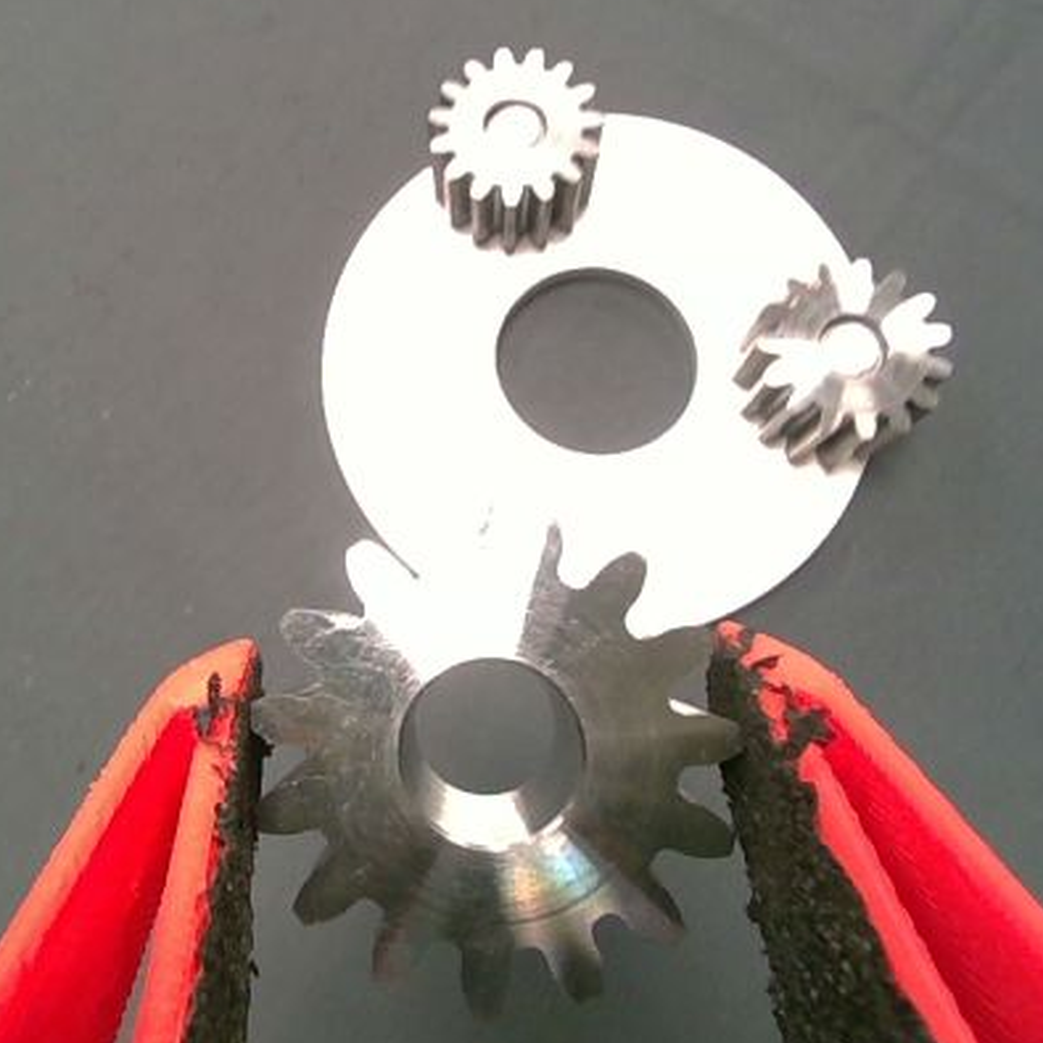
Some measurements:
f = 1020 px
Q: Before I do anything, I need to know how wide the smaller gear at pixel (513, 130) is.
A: 4.0 cm.
